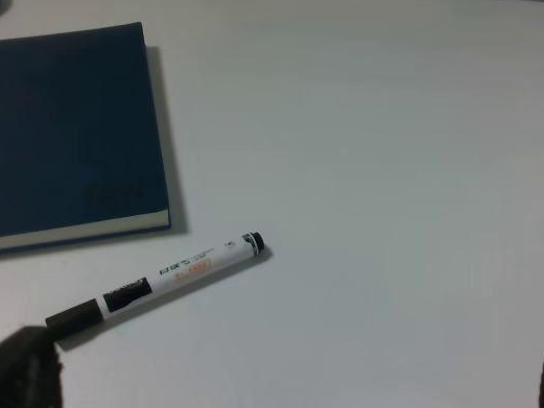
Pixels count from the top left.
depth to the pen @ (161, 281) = 16.0 inches
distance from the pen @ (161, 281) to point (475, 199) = 9.3 inches
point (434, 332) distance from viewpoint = 15.9 inches
